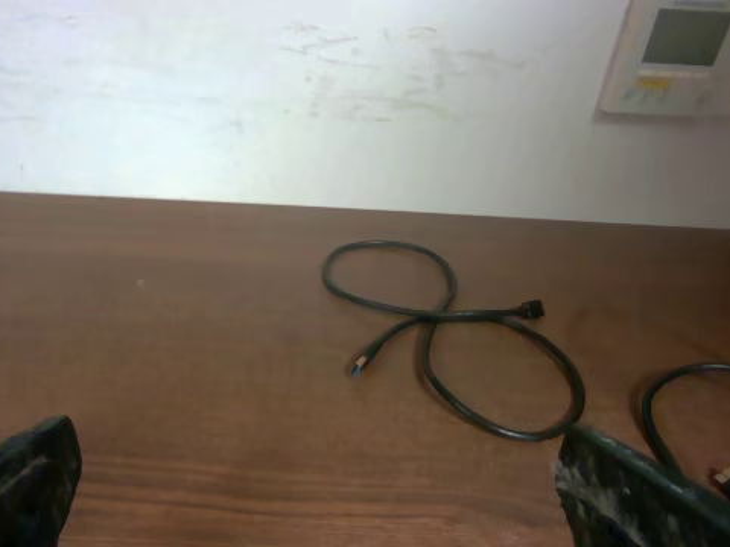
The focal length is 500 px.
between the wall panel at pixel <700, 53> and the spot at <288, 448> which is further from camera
The wall panel at pixel <700, 53> is further.
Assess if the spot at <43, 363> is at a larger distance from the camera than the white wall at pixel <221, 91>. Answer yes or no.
No.
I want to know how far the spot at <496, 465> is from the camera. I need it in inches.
The depth is 12.2 inches.
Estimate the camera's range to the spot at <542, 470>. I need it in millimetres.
Maybe 311 millimetres.
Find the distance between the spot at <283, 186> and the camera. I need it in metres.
It's roughly 0.608 metres from the lens.
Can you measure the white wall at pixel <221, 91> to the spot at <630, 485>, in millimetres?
Around 563 millimetres.
